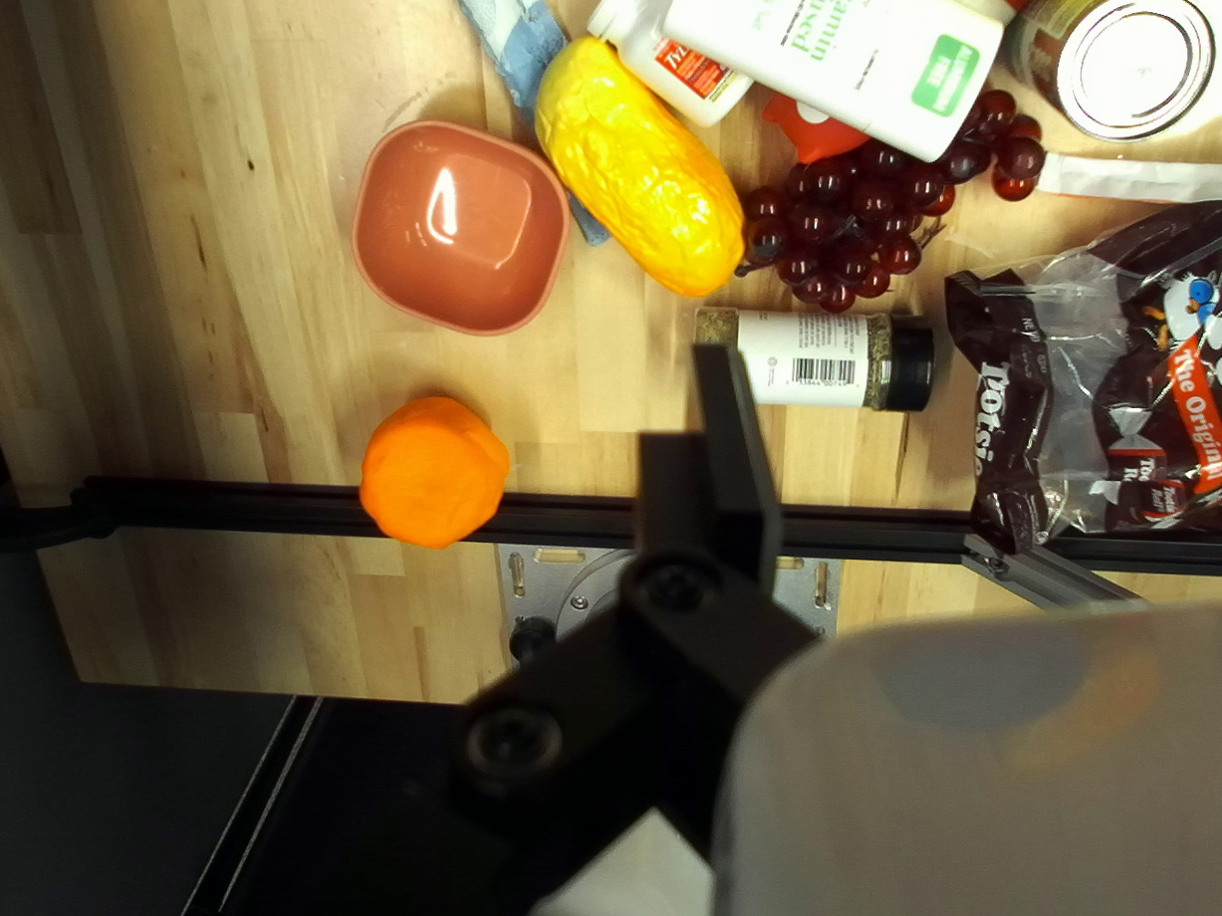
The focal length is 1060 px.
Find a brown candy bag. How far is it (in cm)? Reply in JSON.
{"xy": [1169, 346], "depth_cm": 44.0}
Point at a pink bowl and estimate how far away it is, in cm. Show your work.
Position in the image: (459, 234)
Edge pixels: (359, 197), (560, 258)
Apparent size = sqrt((560 - 359)^2 + (258 - 197)^2) = 210 px
Physical size: about 9.5 cm
Distance = focal length * physical size / apparent size = 1060 * 9.5 / 210 = 48.0 cm
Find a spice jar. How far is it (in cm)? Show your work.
Position in the image: (818, 357)
Edge pixels: (812, 404), (816, 314)
Apparent size = sqrt((816 - 812)^2 + (404 - 314)^2) = 90 px
Physical size: about 4.1 cm
Distance = focal length * physical size / apparent size = 1060 * 4.1 / 90 = 48.3 cm
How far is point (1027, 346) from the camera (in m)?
0.45
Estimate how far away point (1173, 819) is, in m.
0.06
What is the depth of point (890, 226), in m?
0.45
